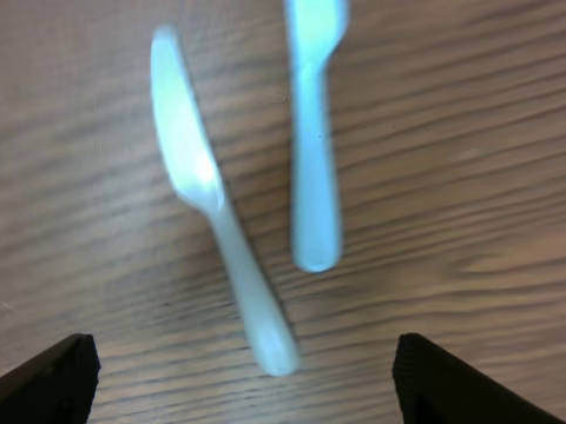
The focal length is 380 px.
Operator: how wide is the pale blue handle at pixel column 316, row 205, more than 40 mm? Write 1 for yes and 0 for no.
Robot: 0
Operator: What's the span of the pale blue handle at pixel column 316, row 205 along its longest direction, in millimeters? Roughly is fine.
Robot: About 94 mm
